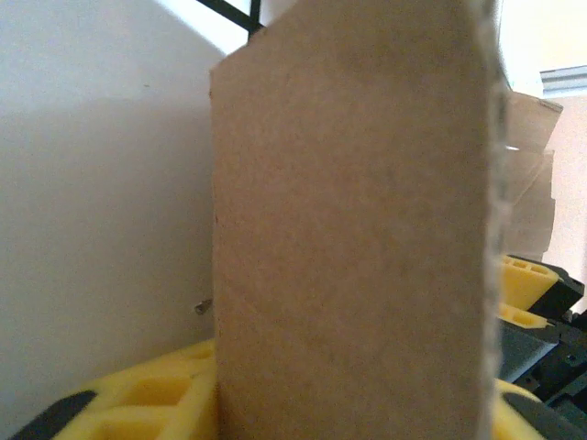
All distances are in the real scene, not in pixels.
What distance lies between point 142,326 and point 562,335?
198 millimetres

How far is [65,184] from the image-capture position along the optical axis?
6.7cm

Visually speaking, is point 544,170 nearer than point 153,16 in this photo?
No

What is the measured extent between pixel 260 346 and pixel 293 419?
0.01 m

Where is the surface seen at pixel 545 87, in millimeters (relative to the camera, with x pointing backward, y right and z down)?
(-675, 476, -253)

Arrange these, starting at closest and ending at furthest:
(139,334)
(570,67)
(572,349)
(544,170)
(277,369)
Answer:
(277,369) → (139,334) → (572,349) → (544,170) → (570,67)

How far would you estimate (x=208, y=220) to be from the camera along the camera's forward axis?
3.71 inches

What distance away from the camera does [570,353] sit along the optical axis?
17.3cm

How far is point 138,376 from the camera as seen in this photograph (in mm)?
70

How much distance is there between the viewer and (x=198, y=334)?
9.5cm

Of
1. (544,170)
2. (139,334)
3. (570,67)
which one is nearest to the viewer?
(139,334)

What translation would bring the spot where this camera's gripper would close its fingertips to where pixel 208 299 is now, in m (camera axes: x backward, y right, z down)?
(-0.003, -0.024, -0.014)

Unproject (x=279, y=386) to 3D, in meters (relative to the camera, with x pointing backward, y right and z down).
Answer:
(-0.061, -0.002, 0.028)

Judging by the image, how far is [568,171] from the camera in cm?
66.2

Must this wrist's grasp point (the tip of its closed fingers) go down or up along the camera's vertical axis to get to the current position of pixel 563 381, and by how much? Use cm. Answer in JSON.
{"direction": "down", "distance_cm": 4.5}

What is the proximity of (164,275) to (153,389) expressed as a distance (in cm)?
2.5

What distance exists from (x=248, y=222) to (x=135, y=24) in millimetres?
49

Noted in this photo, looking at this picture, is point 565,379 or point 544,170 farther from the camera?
point 544,170

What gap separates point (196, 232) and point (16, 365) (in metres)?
0.04

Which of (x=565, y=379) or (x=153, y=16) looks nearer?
(x=153, y=16)

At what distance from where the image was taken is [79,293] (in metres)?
0.07

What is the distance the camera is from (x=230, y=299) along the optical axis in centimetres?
6.9

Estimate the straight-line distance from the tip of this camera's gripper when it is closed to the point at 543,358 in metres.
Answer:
0.16

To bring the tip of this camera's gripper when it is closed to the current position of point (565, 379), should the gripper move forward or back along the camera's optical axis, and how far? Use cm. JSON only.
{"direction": "forward", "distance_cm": 8.4}

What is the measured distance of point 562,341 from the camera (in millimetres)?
175

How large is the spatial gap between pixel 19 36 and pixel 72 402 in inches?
2.46

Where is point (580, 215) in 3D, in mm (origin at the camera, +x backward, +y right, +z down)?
(-649, 522, -11)
